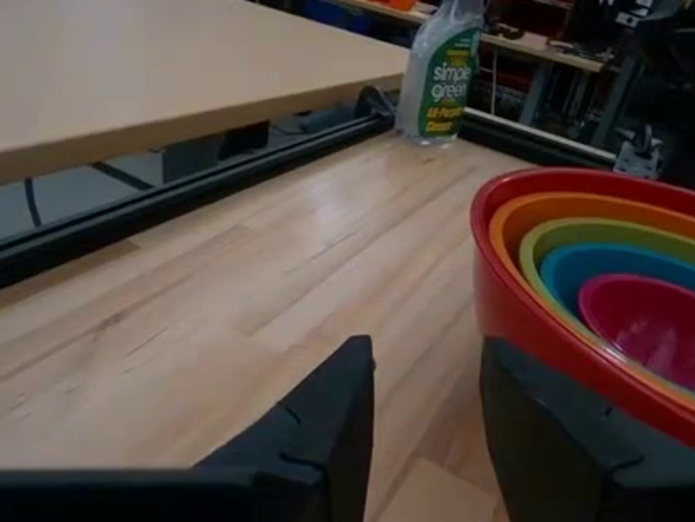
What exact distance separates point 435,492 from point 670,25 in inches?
17.81

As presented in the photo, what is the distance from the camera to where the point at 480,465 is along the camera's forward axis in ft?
0.85

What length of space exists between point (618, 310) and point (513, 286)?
14.0cm

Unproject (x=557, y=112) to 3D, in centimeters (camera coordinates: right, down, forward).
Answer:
(131.1, -92.2, 329.2)

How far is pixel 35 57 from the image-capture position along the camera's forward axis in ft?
1.93

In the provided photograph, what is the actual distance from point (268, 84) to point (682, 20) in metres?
0.44

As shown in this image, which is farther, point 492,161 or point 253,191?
point 492,161

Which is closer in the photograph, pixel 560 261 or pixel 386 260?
pixel 560 261

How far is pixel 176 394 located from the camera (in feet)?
0.90

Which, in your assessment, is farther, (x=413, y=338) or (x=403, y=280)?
(x=403, y=280)

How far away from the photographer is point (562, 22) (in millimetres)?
2951

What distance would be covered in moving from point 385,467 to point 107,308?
0.612 feet

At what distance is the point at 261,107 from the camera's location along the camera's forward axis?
0.60 metres

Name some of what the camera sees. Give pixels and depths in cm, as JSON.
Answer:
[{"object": "yellow-green", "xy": [552, 240], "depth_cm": 31.0}]

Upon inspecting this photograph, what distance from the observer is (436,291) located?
1.276ft

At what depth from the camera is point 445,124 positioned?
68.6cm

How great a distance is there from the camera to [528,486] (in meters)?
0.08

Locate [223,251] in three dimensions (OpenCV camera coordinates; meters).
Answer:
(-0.088, -0.006, 0.396)
